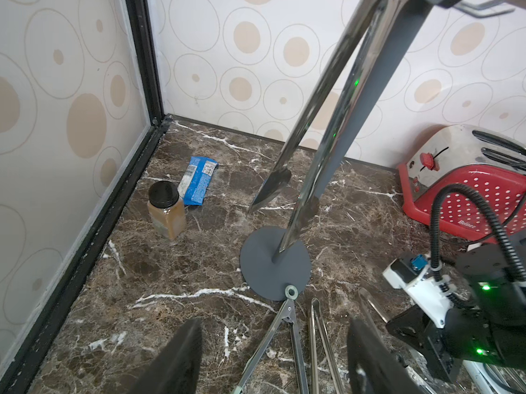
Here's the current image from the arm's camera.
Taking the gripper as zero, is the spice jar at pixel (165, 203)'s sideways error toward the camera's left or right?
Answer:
Left
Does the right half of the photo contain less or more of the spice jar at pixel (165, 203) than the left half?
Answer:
Less
